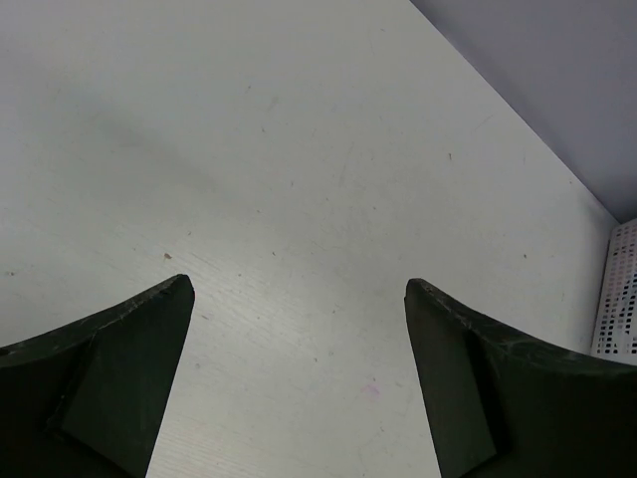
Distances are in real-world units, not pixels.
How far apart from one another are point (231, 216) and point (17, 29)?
240mm

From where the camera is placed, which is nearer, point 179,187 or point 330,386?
point 179,187

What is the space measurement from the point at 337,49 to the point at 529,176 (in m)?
0.382

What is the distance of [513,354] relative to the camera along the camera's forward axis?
0.250 ft

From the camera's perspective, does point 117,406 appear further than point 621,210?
No

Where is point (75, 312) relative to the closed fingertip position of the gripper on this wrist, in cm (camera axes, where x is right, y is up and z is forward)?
(-19.1, -4.1, 17.3)

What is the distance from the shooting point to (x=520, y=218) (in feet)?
2.010

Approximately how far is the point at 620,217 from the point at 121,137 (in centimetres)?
86.6

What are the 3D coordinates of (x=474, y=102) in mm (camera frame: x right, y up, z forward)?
(252, 217, 598)

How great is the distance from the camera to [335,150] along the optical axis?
18.36 inches

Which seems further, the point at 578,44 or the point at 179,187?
the point at 578,44

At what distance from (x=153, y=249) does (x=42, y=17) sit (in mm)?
225

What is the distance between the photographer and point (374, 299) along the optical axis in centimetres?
46.4

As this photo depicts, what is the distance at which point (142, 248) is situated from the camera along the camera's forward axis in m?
0.353

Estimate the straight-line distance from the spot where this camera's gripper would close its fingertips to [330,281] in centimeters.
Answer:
29.2

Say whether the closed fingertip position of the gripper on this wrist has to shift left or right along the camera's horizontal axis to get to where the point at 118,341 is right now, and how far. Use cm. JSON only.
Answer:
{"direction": "left", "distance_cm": 4.2}

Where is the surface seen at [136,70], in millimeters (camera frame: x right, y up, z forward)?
(-167, 165, 372)

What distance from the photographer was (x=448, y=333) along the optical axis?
0.335ft

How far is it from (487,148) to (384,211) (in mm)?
235

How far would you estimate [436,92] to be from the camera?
56.2 cm

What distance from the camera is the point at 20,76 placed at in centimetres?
32.7

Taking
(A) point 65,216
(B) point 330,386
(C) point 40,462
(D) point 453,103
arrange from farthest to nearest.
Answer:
(D) point 453,103 → (B) point 330,386 → (A) point 65,216 → (C) point 40,462

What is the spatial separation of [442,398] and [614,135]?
28.25 inches

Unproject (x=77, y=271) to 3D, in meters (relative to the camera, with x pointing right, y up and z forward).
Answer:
(-0.197, -0.024, 0.327)

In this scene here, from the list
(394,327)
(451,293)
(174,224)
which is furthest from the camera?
(451,293)

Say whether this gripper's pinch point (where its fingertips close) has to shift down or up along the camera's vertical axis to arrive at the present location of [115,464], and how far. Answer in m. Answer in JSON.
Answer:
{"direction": "down", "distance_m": 0.038}

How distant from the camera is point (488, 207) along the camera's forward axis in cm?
58.1
